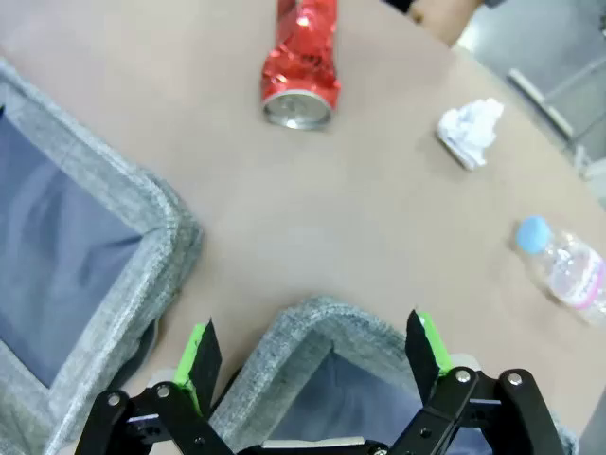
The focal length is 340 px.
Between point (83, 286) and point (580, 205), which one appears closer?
point (83, 286)

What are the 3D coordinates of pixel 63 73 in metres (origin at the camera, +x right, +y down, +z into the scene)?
(-0.221, -0.155, 0.244)

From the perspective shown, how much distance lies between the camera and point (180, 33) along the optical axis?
0.263 meters

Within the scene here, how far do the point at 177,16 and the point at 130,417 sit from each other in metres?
0.323

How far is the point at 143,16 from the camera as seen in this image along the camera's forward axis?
0.260 meters

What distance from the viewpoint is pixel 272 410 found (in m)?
0.228

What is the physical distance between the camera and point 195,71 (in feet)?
0.854

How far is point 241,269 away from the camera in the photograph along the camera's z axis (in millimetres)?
247

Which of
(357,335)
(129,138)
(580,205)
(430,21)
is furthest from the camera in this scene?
(430,21)

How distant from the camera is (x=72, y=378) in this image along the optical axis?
0.679 feet

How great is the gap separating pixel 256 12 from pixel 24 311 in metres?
0.331

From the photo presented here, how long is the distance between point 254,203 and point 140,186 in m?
0.098

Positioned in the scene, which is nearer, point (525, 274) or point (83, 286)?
point (83, 286)

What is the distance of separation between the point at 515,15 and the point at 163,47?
154.5 cm

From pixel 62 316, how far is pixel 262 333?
0.517ft

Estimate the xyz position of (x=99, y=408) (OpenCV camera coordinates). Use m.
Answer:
(-0.059, 0.050, 0.082)

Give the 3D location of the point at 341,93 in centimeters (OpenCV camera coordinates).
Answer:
(3.5, -12.3, 27.4)

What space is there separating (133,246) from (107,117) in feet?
0.379

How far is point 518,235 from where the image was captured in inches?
10.52

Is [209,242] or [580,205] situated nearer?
[209,242]

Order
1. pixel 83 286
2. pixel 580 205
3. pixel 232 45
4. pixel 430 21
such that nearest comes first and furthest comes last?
pixel 83 286, pixel 232 45, pixel 580 205, pixel 430 21

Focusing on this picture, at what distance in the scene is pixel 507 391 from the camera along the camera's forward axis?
82mm

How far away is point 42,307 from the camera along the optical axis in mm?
216
